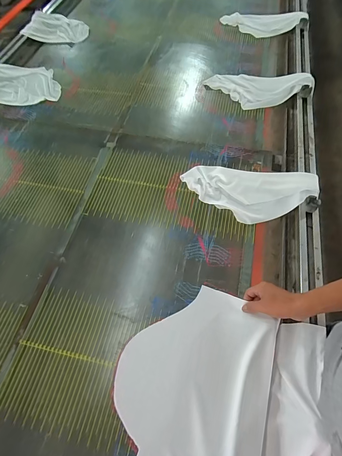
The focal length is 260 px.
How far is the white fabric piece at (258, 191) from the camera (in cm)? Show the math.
Edges: (181, 181), (319, 190)
Actual size ≈ 40.1 cm
Apparent size = sqrt((319 - 181)^2 + (190 - 181)^2) = 138 px
Depth = focal length * actual size / apparent size = 260 * 40.1 / 138 = 75.6 cm
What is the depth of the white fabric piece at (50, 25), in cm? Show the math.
Edges: (26, 25), (89, 35)
Actual size ≈ 31.4 cm
Apparent size = sqrt((89 - 26)^2 + (35 - 25)^2) = 64 px
Depth = focal length * actual size / apparent size = 260 * 31.4 / 64 = 127.6 cm
